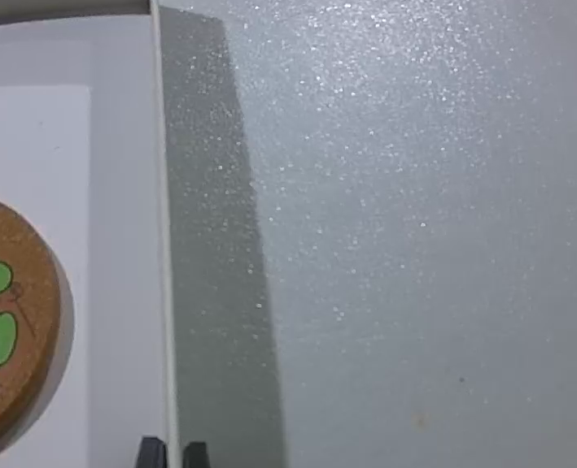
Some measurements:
distance the surface at (120,78) and the surface at (37,234)
87 mm
From the camera, how far is the surface at (213,116)?
236 mm
Judging by depth only, is the surface at (131,259) nearer to the viewer than the surface at (120,78)? (yes/no)
yes
camera to the surface at (284,203) distance pls
217 mm
Okay, the surface at (154,308) versus the surface at (552,76): which one's closer to the camera?
the surface at (154,308)
In this picture, how far from the camera is the surface at (37,234)?
186 mm
